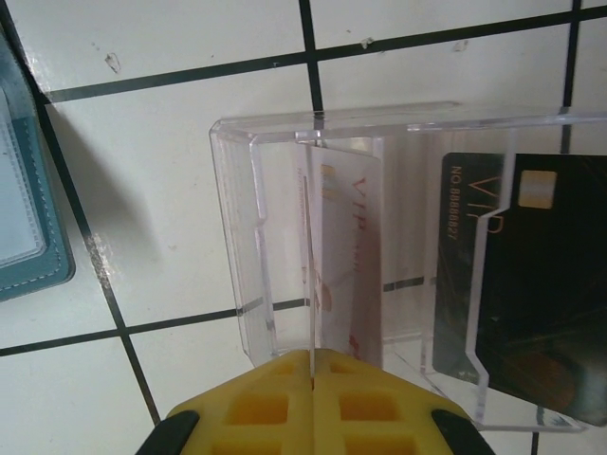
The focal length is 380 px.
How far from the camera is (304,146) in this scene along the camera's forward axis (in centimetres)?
13.7

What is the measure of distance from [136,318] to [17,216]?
0.065 metres

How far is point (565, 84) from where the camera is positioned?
0.482 feet

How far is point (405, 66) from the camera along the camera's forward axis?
0.140 m

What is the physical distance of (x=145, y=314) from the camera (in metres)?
0.166

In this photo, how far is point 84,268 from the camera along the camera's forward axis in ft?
0.512

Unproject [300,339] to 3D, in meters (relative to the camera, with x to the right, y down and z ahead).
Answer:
(-0.001, 0.050, 0.174)

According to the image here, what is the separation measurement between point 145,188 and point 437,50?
12.3 centimetres

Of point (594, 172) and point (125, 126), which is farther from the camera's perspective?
point (125, 126)

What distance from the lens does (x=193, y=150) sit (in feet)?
0.472

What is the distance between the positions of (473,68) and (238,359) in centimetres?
16.0

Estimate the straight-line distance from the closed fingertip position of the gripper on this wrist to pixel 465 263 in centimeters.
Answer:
6.1

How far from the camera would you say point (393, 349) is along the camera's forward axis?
0.177m

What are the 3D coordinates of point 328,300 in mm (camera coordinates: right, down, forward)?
(9, 25, 139)

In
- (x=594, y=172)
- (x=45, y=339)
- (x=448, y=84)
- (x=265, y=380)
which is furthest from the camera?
(x=45, y=339)

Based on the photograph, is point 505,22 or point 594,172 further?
point 505,22

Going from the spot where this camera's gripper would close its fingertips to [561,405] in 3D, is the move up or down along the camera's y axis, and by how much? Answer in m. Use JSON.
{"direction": "down", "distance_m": 0.023}

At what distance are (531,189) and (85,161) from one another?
0.153 metres

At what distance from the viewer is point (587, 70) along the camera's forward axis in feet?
0.478

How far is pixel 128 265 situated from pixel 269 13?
113mm

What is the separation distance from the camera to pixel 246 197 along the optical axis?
0.150 meters

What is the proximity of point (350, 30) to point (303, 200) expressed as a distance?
64 mm

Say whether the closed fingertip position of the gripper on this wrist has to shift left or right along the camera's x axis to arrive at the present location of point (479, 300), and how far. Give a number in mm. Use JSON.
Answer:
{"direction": "right", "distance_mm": 54}

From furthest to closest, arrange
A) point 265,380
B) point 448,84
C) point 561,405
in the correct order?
point 448,84 > point 561,405 > point 265,380

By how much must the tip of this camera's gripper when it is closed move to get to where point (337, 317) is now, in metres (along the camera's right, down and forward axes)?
(0.010, -0.003, 0.044)

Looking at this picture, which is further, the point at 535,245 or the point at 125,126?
the point at 125,126

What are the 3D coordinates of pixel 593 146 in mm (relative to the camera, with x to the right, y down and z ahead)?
(117, -34, 150)
